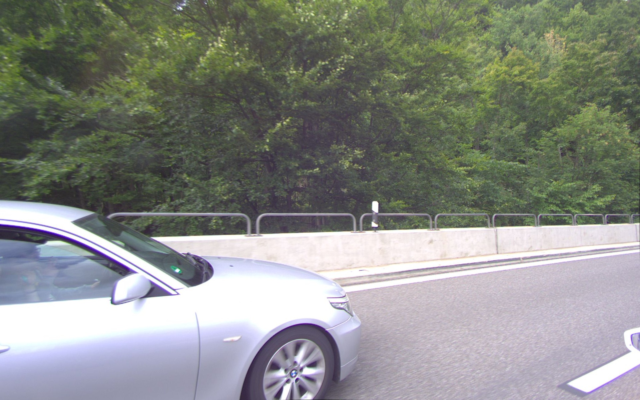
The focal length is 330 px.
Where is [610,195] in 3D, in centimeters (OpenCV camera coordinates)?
(1584, -35, 1802)

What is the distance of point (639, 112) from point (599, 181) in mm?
6364

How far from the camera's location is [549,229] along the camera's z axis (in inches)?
430

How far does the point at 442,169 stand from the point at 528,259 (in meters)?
5.32

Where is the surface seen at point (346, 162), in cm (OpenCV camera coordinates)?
(63, -101, 868)

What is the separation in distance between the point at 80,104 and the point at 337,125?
7342mm

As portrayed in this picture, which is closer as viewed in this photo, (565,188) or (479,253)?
(479,253)

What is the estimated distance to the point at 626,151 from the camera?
17940mm

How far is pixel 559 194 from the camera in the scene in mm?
17399

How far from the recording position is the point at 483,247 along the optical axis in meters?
9.14

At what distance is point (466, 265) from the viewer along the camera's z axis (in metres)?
7.73

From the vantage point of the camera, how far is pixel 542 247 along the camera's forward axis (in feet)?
33.6

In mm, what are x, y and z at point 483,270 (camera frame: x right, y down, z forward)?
(3609, 1462, 7373)

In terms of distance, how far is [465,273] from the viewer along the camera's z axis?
695 centimetres

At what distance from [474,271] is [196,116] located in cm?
809

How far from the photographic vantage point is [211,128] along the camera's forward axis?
11448 millimetres

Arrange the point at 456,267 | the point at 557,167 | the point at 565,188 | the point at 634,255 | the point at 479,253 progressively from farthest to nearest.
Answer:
the point at 557,167 > the point at 565,188 > the point at 634,255 > the point at 479,253 > the point at 456,267

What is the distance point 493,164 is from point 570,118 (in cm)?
464

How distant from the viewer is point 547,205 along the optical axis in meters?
17.0

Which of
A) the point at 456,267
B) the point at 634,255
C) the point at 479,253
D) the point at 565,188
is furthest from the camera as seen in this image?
the point at 565,188

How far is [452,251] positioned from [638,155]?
20.9 metres

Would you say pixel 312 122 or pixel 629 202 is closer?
pixel 312 122

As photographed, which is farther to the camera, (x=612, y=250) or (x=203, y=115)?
(x=612, y=250)
